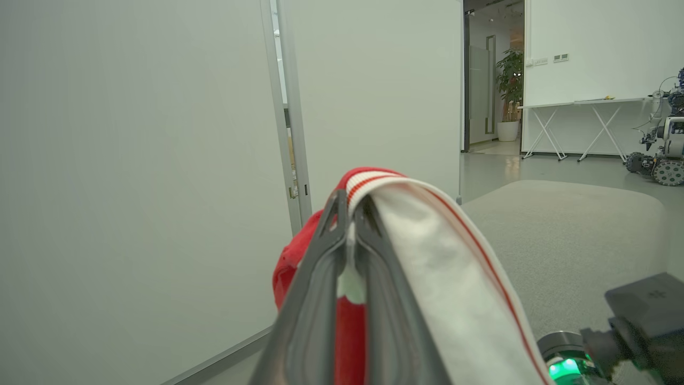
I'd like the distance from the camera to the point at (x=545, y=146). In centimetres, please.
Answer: The point at (x=545, y=146) sits about 343.7 cm away.
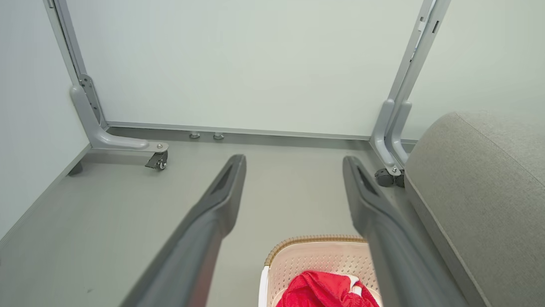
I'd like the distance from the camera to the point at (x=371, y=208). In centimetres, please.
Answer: The point at (x=371, y=208) sits about 7.9 cm away.
